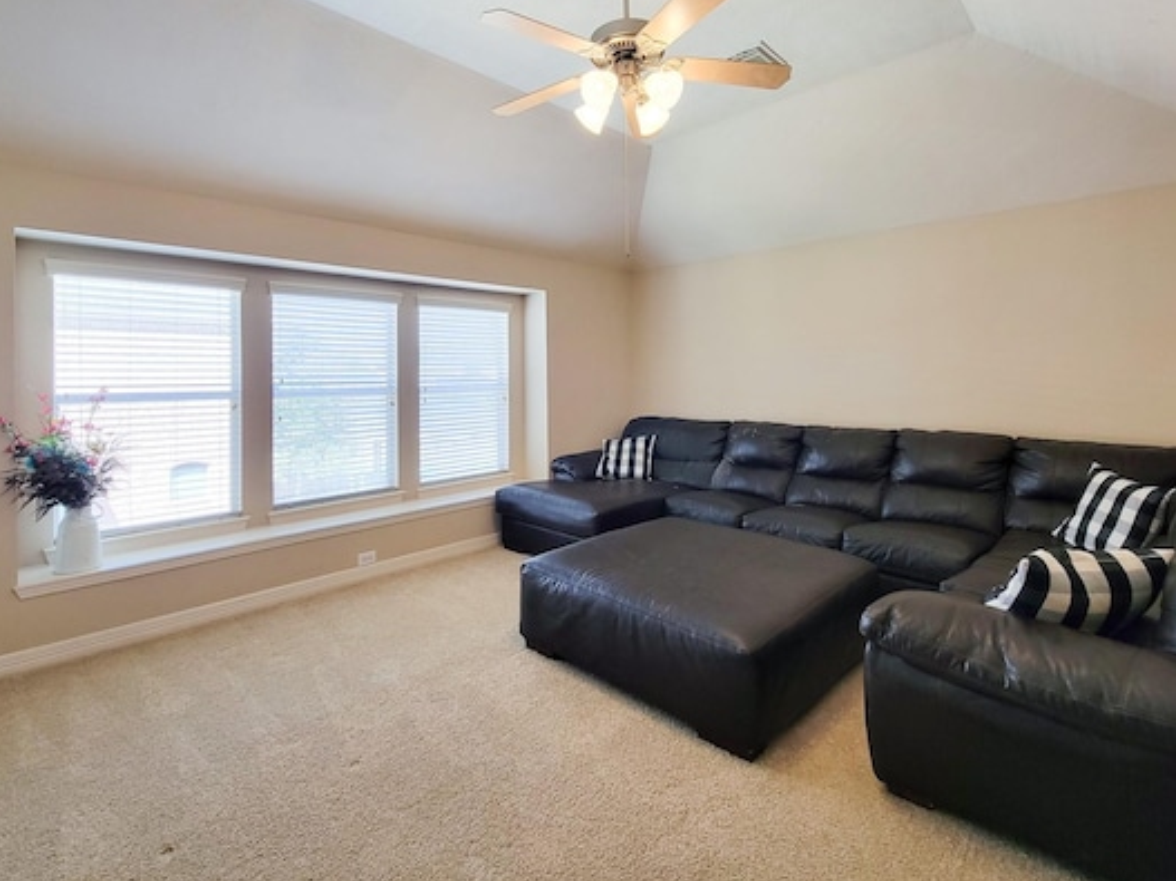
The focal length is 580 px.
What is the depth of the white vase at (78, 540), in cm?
281.8
